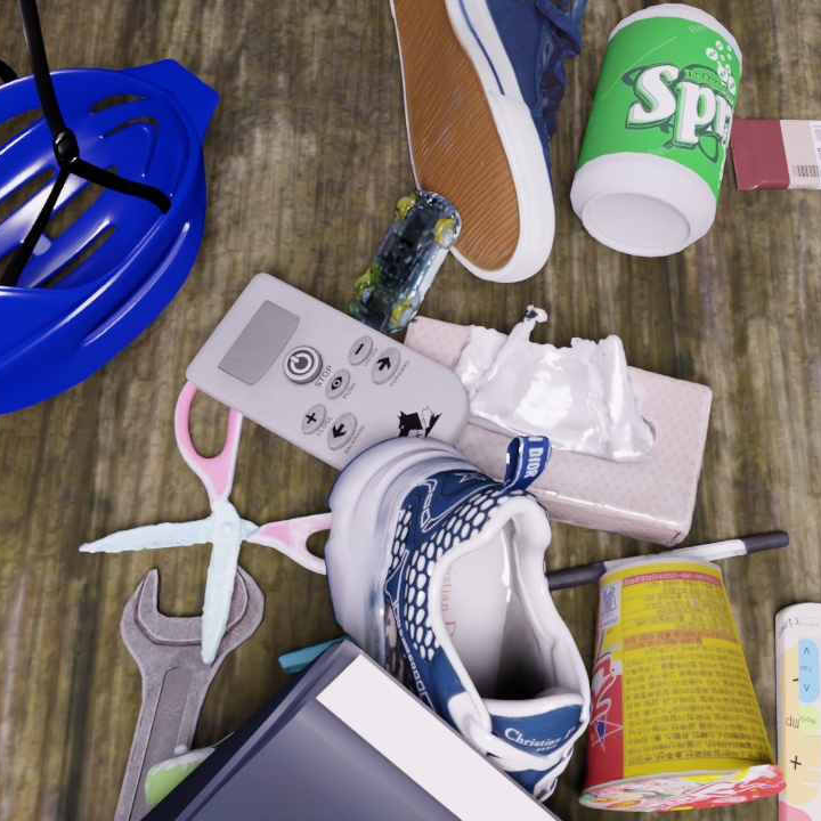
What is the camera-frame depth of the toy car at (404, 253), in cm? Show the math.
Edges: (439, 195), (371, 327)
True span parallel to the image plane ≈ 8.7 cm
Apparent span = √((439 − 371)² + (327 − 195)²) = 148 px
Focal length ≈ 1050 px
Distance = focal length × true span / apparent span = 1050 × 8.7 / 148 = 61.7 cm
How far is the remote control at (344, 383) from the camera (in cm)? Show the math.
Edges: (219, 322), (449, 443)
True span parallel to the image plane ≈ 13.9 cm
Apparent span = √((449 − 219)² + (443 − 322)²) = 260 px
Distance = focal length × true span / apparent span = 1050 × 13.9 / 260 = 56.1 cm
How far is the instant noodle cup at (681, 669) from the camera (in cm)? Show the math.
Edges: (680, 559), (680, 810)
True span parallel to the image plane ≈ 12.8 cm
Apparent span = 810 − 559 = 251 px
Distance = focal length × true span / apparent span = 1050 × 12.8 / 251 = 53.5 cm
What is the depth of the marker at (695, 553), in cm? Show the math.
Edges: (547, 581), (788, 537)
True span parallel to the image plane ≈ 13.9 cm
Apparent span = √((788 − 547)² + (581 − 537)²) = 245 px
Distance = focal length × true span / apparent span = 1050 × 13.9 / 245 = 59.6 cm
